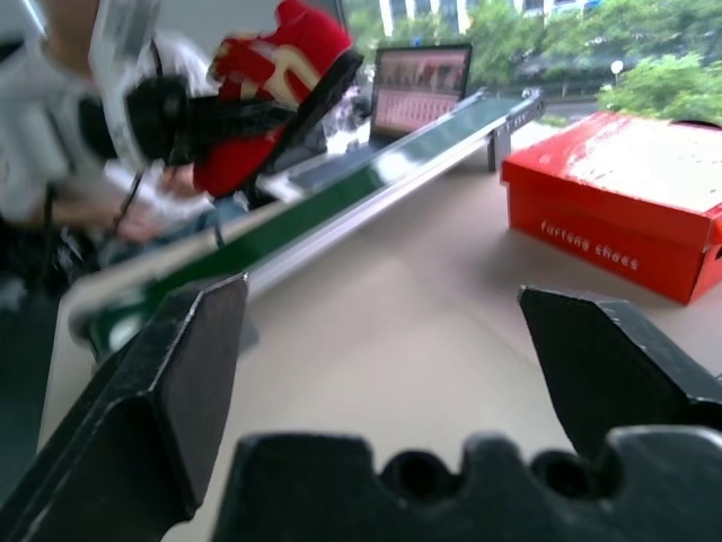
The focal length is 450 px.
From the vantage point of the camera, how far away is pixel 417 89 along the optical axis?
0.870 meters

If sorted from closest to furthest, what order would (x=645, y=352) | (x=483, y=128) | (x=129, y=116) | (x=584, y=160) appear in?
(x=645, y=352)
(x=129, y=116)
(x=584, y=160)
(x=483, y=128)

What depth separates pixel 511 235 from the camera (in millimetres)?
494

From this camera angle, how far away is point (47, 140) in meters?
0.318

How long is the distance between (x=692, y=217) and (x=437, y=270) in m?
0.223

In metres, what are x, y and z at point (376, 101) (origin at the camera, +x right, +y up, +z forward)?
(0.047, 0.373, 0.980)

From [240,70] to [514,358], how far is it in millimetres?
295

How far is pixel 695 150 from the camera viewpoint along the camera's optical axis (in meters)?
0.385

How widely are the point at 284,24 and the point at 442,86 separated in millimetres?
591

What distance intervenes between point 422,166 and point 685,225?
27.0 cm

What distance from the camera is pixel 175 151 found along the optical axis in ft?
1.043

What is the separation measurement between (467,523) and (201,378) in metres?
0.046

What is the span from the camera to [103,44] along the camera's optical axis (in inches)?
11.26

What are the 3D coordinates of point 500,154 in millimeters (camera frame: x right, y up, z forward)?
(200, 160, 613)

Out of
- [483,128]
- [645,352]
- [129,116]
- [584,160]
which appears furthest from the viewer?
[483,128]

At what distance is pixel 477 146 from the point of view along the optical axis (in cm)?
57.8

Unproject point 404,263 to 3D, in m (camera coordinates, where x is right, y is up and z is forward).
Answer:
(0.055, 0.007, 0.498)

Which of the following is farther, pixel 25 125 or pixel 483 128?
pixel 483 128

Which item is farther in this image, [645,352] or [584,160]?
[584,160]

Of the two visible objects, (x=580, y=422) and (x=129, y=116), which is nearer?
(x=580, y=422)

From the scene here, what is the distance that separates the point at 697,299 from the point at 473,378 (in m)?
0.194

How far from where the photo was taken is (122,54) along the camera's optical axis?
296 millimetres

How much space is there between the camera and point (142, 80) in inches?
12.05
